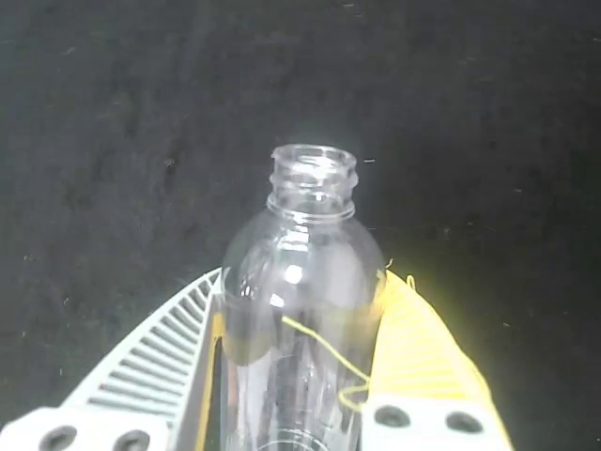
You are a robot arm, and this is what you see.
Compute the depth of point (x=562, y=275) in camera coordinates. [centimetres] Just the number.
17
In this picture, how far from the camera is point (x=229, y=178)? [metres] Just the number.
0.18
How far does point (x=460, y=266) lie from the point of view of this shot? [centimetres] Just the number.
18
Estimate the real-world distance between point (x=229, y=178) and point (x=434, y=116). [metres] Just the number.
0.09
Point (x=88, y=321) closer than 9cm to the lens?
no
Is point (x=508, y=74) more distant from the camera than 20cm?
no
